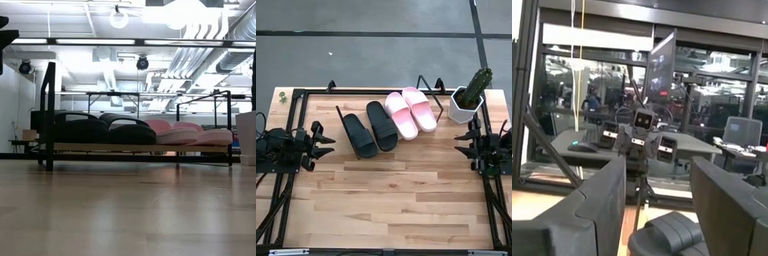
Operator: How far ahead, along the approach direction, is the black slide at pixel [668, 237] from the gripper fingers (cm)? A rough figure will do. Just the number.
Robot: 24
Operator: From the wrist cam's point of view, where is the black slide at pixel [668, 237] relative to the gripper's aim, horizontally and vertically (cm)? A rough figure will do. Just the number. Use signs: + is right and up.
Robot: (4, -28)
